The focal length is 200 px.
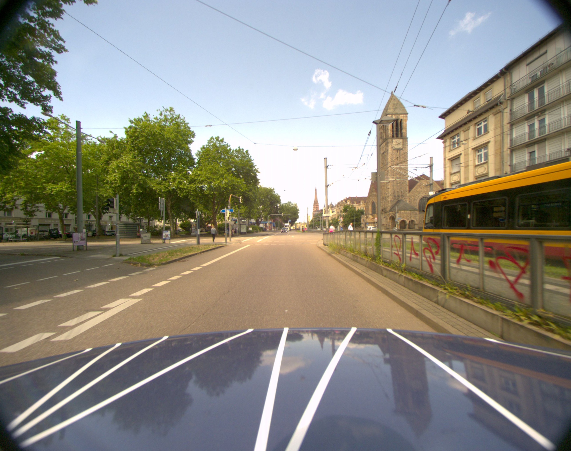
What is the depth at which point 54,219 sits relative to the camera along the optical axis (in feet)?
177

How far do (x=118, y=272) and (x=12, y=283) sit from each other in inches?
107

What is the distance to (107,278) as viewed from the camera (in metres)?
7.04

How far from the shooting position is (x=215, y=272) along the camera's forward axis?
7597 millimetres

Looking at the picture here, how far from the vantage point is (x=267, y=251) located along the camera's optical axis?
13746mm

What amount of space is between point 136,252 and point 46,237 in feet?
130

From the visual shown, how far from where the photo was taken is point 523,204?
7.15 metres

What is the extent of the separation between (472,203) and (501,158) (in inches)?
852

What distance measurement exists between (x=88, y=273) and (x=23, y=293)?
2.27 m

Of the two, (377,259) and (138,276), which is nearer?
(377,259)

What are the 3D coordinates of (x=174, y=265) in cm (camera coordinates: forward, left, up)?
(937, 524, -176)

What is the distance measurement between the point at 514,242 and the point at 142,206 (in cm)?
4617

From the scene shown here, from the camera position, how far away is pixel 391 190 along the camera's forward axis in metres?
70.3

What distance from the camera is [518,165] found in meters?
21.1

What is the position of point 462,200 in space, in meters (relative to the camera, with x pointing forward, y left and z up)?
(9.70, -8.53, 1.32)

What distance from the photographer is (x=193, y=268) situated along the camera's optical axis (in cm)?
829

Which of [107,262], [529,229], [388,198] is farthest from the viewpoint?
[388,198]

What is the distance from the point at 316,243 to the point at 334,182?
20.1ft

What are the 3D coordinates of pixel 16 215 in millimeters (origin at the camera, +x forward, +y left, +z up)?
(46416, 62605, 2751)

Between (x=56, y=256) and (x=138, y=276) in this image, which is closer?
(x=138, y=276)

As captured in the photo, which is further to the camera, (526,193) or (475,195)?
(475,195)

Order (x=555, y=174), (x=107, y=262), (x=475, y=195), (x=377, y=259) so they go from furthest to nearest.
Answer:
(x=107, y=262)
(x=475, y=195)
(x=555, y=174)
(x=377, y=259)

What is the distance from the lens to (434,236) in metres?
11.9
